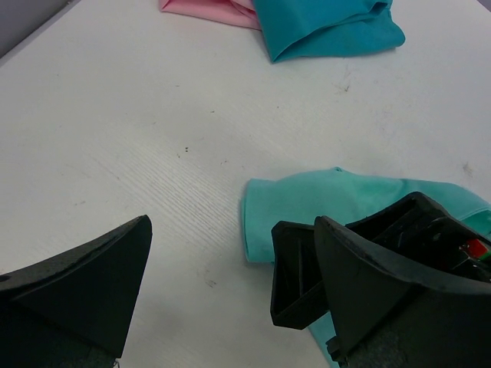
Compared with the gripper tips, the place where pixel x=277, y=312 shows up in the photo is lower.
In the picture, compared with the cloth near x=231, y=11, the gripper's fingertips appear lower.
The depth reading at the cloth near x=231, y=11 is 0.34m.
